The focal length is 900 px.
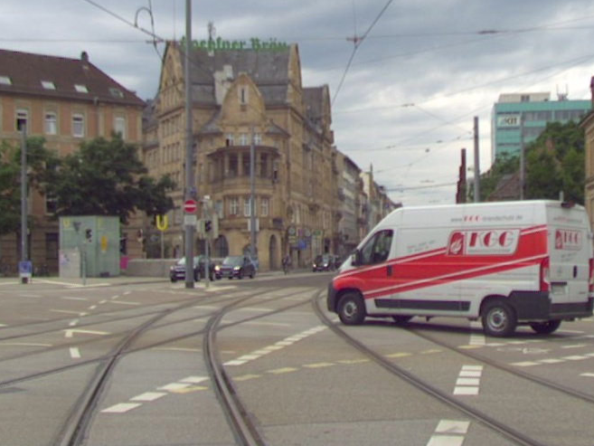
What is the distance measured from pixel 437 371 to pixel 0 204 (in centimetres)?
6514

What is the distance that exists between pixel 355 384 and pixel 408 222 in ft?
28.5

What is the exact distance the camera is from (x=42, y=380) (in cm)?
1028

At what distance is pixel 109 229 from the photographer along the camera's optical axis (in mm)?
63360

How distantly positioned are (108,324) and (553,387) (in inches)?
422

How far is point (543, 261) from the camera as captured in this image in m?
15.9

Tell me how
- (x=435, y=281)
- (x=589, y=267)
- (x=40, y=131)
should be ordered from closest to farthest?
(x=589, y=267) → (x=435, y=281) → (x=40, y=131)

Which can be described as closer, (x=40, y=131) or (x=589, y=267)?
(x=589, y=267)

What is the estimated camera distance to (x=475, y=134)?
132 feet

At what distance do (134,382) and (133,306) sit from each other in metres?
13.9

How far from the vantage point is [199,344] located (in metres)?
14.0

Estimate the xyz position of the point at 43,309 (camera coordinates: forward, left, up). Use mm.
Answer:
(22557, 6375, -2133)

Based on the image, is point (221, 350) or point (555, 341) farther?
point (555, 341)

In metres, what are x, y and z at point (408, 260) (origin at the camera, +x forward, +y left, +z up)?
(17.84, -2.20, -0.72)

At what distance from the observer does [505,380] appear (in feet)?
32.6

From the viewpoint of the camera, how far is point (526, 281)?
1611 cm

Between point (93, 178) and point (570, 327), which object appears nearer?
point (570, 327)

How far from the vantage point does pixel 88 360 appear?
1207 centimetres

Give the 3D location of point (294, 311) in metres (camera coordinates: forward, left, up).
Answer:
(21.19, 0.08, -2.04)

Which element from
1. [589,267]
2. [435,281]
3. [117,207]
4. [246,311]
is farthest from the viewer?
[117,207]

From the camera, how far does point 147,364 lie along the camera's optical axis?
38.5ft

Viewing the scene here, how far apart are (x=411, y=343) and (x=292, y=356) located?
7.99 feet

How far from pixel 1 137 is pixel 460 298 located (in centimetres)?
6802
